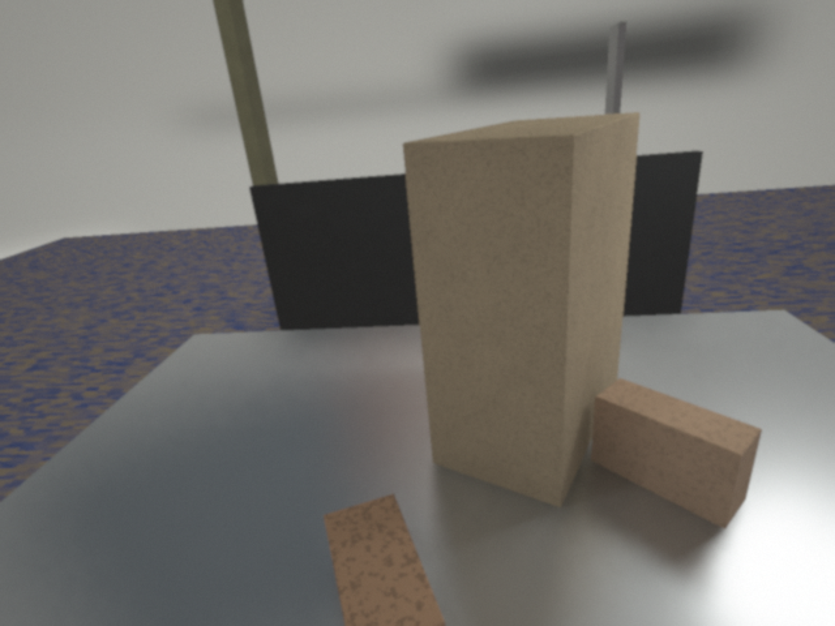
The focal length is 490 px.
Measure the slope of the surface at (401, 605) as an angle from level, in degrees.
0 degrees.
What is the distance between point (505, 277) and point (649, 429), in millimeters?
149 millimeters.
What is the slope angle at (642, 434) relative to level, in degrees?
90 degrees.
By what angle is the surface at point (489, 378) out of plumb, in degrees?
0 degrees.
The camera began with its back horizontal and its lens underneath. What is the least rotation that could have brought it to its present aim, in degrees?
67 degrees.
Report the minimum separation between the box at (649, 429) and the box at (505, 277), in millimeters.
6 millimeters.
